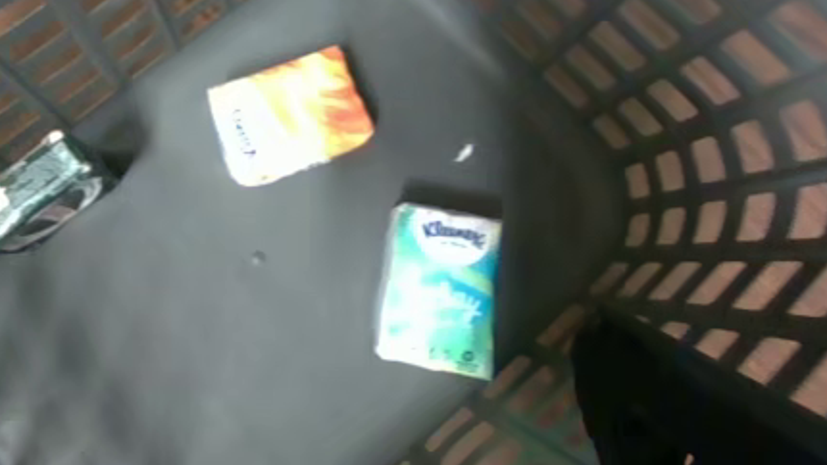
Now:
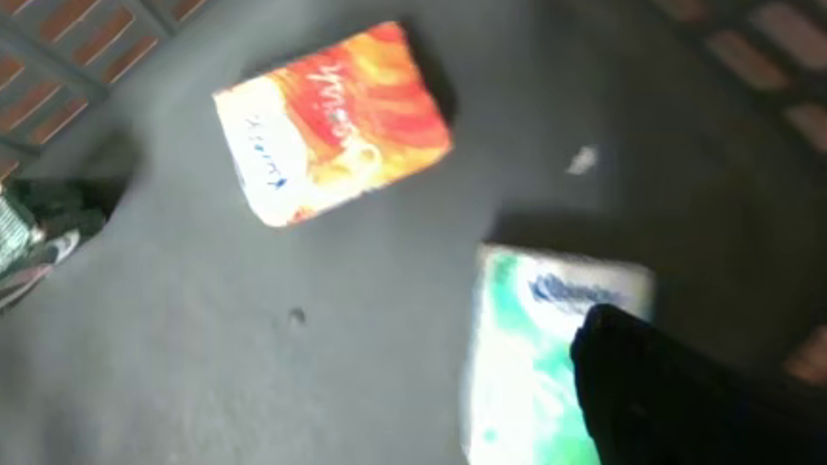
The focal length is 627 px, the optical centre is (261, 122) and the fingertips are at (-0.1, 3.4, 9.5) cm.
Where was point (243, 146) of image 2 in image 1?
[227, 126]
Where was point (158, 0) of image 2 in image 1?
[175, 21]
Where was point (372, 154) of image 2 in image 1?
[318, 136]
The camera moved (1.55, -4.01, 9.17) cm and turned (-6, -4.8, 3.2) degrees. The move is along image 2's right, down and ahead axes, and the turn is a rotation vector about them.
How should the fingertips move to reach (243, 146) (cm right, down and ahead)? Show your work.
Match in image 1: (227, 126)
Lens distortion: small
Without the rotation = (227, 126) rotated by (6, 4.8, -3.2) degrees = (278, 61)
Shift in y = 61 - 146 = -85 px
Pixels from centre = 61 - 122 = -61 px
Depth = (focal length × move down - pixels from centre × move ahead) / shift = (627 × (-4.01) - (-61) × 9.17) / (-85) = (-2514.27 - (-559.37)) / (-85) = -1954.9 / (-85) = 23.0 cm
Right of the camera = (x - centre x) × depth / focal length = (243 - 261) × 23.0 / 627 = -0.7 cm
Down from the camera = (y - centre y) × depth / focal length = (146 - 122) × 23.0 / 627 = 0.9 cm
From the fingertips = (right, down, depth) - fingertips = (-0.7, 0.9, 23.0) - (-0.1, 3.4, 9.5) = (-0.6, -2.5, 13.5) cm
Between the fingers? no
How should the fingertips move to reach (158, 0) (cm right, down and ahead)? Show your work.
Match in image 1: (175, 21)
Lens distortion: small
Without the rotation = (175, 21) rotated by (6, 4.8, -3.2) degrees = (219, -43)
Shift in x = 219 - 158 = 61 px
Pixels from centre = 219 - 261 = -42 px
Depth = (focal length × move right - pixels from centre × move ahead) / shift = (627 × 1.55 - (-42) × 9.17) / 61 = (971.85 - (-385.14)) / 61 = 1356.99 / 61 = 22.2 cm
Right of the camera = (x - centre x) × depth / focal length = (158 - 261) × 22.2 / 627 = -3.6 cm
Down from the camera = (y - centre y) × depth / focal length = (0 - 122) × 22.2 / 627 = -4.3 cm
From the fingertips = (right, down, depth) - fingertips = (-3.6, -4.3, 22.2) - (-0.1, 3.4, 9.5) = (-3.5, -7.7, 12.7) cm
Between the fingers? no
